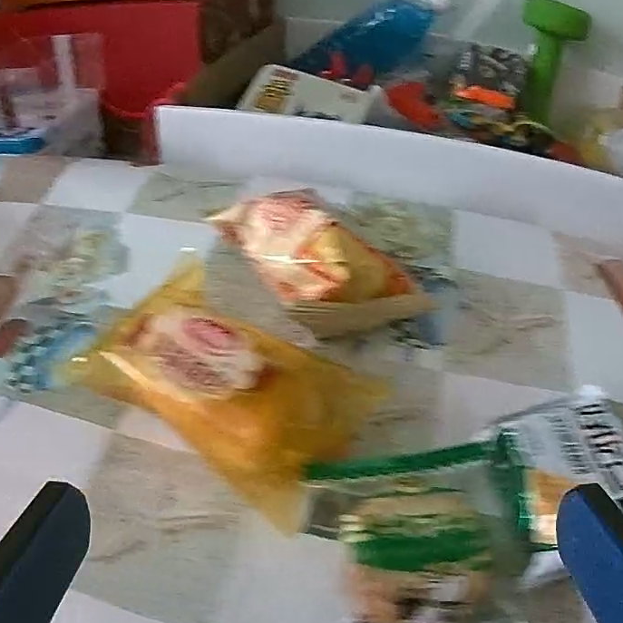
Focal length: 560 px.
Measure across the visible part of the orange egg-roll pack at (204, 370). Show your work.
Actual span ≈ 8.9 cm
Opposite edges: (122, 316), (335, 457)
Span in pixels = √((335 - 122)² + (457 - 316)²) = 255 px
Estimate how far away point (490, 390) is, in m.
0.235
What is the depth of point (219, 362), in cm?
18.2
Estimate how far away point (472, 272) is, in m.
0.284
